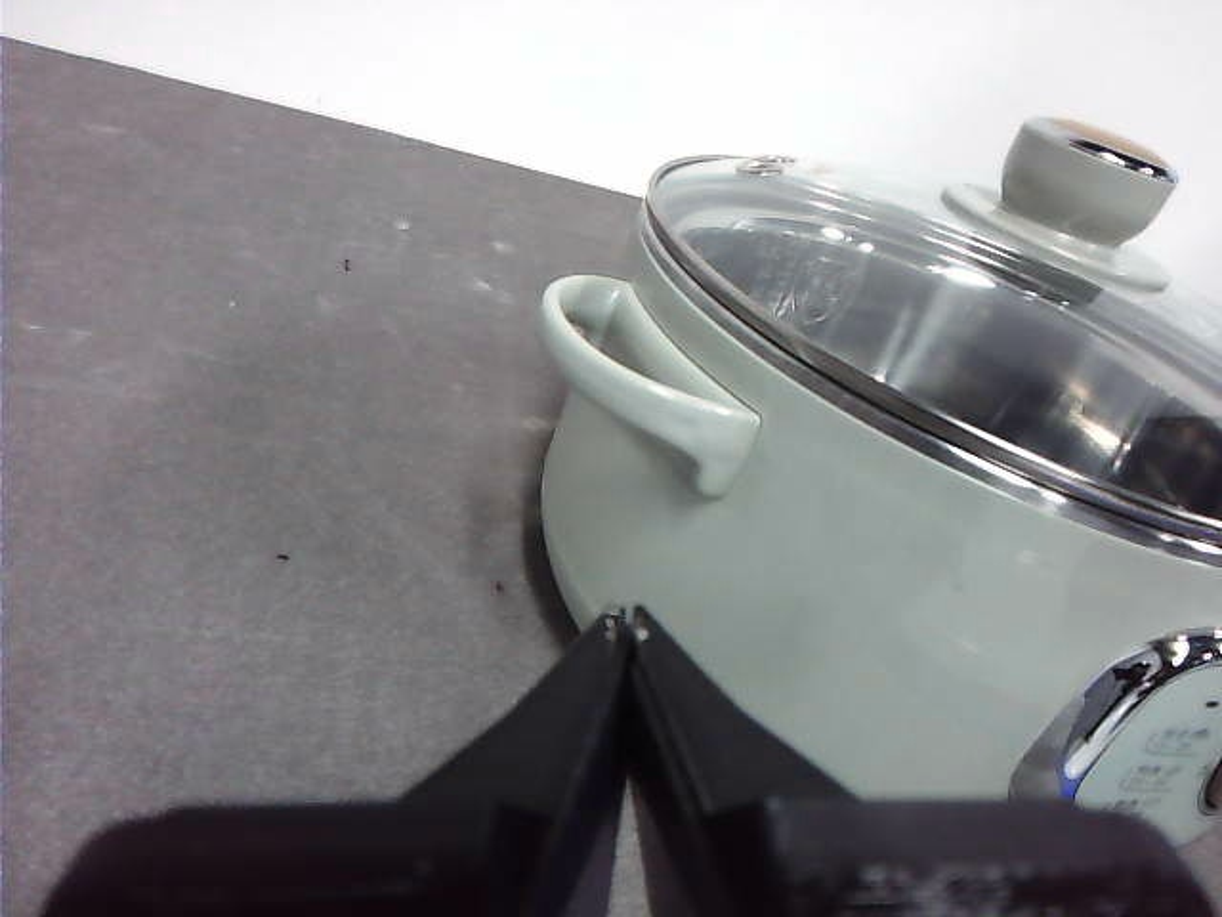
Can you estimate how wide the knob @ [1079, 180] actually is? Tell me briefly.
In reality, the knob @ [1079, 180] is 3.7 cm wide.
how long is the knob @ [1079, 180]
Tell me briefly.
In the real world, the longest dimension of the knob @ [1079, 180] is about 5.2 cm.
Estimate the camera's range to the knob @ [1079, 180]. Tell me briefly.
The distance between the lens and the knob @ [1079, 180] is 28.9 cm.
